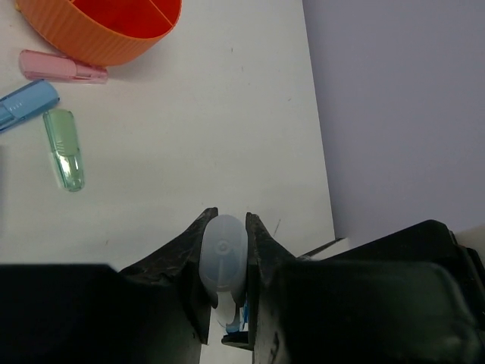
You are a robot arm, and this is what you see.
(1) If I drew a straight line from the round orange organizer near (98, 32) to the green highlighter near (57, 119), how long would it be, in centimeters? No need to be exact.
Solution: roughly 10 cm
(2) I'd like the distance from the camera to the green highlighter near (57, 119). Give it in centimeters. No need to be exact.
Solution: Its depth is about 30 cm.
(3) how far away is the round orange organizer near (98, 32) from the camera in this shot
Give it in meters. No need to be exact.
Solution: Maybe 0.27 m.
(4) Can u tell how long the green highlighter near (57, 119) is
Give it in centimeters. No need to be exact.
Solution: It's 9 cm long.
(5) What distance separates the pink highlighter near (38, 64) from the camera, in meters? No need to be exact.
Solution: Depth: 0.29 m.
